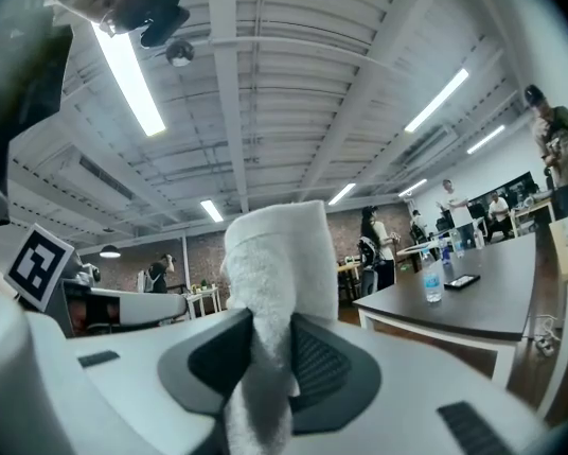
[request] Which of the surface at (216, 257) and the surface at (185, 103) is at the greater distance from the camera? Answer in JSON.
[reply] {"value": "surface at (216, 257)"}
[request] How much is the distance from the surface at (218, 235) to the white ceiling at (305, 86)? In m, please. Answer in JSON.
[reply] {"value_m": 4.12}
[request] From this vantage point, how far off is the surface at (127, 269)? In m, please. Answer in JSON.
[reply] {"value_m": 3.59}
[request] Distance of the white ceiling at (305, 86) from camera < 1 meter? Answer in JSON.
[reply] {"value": false}
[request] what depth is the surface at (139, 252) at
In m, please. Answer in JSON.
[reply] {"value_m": 3.81}
